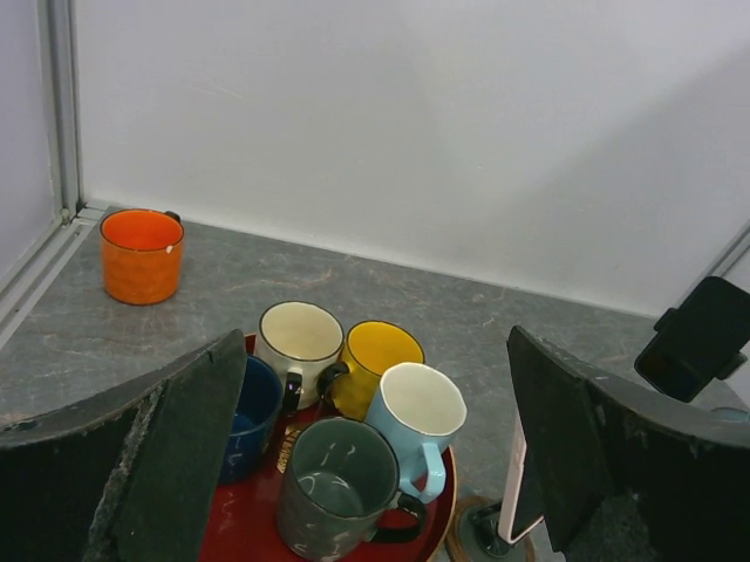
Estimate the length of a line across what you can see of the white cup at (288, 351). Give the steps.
Real size: about 7.2 cm
Edges: (256, 337), (323, 368)
Size in pixels = sqrt((323 - 256)^2 + (368 - 337)^2) = 74 px
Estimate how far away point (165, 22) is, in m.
0.589
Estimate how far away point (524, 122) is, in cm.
72.4
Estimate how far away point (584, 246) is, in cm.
88.2
